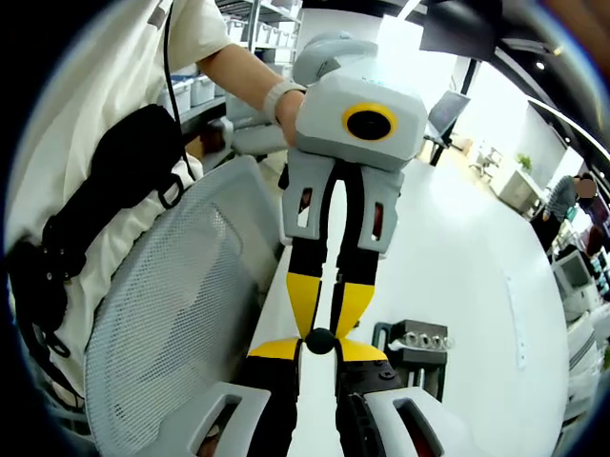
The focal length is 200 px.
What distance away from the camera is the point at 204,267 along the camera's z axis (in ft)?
0.754

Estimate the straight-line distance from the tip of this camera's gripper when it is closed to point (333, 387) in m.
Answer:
0.154

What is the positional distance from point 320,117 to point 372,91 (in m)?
0.030

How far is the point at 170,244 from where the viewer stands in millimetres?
178

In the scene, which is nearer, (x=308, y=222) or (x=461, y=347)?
(x=308, y=222)

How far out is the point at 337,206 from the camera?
42.2 centimetres

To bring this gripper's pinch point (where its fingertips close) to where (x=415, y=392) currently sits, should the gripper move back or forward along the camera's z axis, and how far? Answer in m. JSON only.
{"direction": "back", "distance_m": 0.077}

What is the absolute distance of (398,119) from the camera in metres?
0.077

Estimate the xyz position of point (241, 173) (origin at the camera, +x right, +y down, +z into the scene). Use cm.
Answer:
(-9.8, -9.5, 25.0)

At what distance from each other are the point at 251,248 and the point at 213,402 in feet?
0.952

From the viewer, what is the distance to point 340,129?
0.092 meters

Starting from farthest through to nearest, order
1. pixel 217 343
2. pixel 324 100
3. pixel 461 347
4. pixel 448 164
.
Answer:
pixel 448 164 > pixel 461 347 > pixel 217 343 > pixel 324 100

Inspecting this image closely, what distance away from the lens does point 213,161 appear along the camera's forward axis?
139.4cm

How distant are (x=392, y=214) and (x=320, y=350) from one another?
10.1cm

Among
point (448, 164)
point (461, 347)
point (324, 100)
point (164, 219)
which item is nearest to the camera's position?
point (324, 100)

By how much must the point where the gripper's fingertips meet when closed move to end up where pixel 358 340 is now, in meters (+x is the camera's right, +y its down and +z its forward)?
(0.059, 0.075, 0.132)

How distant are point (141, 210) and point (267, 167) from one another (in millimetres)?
1695

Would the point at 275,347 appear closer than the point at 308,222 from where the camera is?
Yes

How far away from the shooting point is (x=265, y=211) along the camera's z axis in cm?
31.5

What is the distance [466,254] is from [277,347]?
498mm

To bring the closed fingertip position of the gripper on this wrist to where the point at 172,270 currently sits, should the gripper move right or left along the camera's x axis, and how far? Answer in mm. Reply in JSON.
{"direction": "left", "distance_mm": 159}

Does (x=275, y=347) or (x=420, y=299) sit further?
(x=420, y=299)

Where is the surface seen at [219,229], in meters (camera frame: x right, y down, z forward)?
(-0.133, -0.019, 0.264)

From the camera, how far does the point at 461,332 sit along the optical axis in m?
0.273

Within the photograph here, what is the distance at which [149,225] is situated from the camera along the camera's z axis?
14.6cm

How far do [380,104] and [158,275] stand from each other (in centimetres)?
23.3

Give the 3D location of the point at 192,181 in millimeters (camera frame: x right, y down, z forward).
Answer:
(-144, -74, 200)
